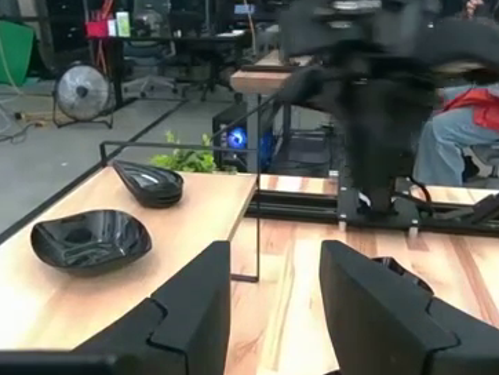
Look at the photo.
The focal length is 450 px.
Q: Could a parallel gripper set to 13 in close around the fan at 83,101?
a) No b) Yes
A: a)
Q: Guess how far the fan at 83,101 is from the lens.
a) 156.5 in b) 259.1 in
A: a)
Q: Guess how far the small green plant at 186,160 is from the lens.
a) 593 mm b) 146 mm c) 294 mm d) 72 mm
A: a)
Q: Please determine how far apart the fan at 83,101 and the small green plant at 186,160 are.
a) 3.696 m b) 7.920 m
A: a)
